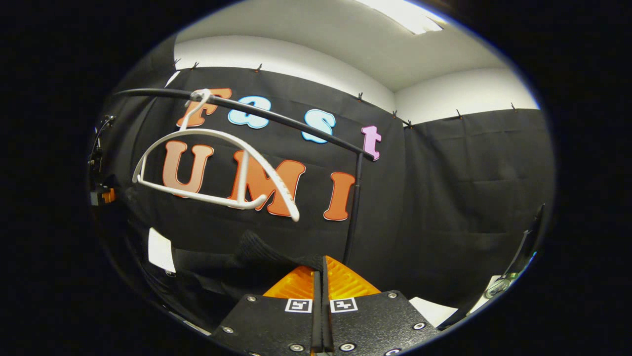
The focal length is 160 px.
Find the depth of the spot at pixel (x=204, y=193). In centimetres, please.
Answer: Approximately 65.4 cm.
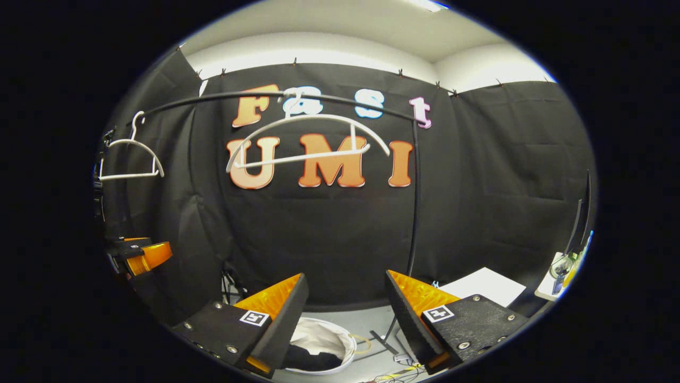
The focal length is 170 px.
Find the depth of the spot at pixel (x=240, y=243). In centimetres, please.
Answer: Approximately 92.7 cm.
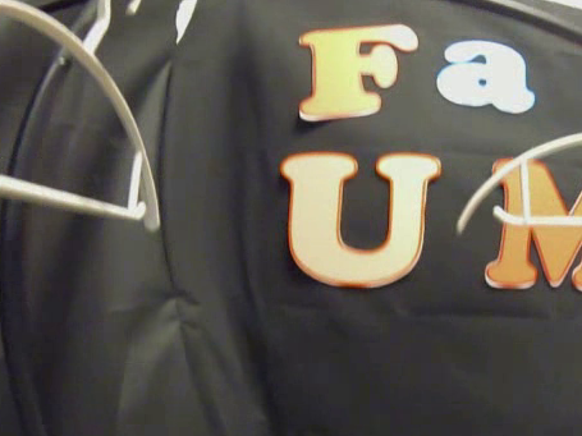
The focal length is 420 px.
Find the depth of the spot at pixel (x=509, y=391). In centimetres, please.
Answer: Approximately 71.8 cm.
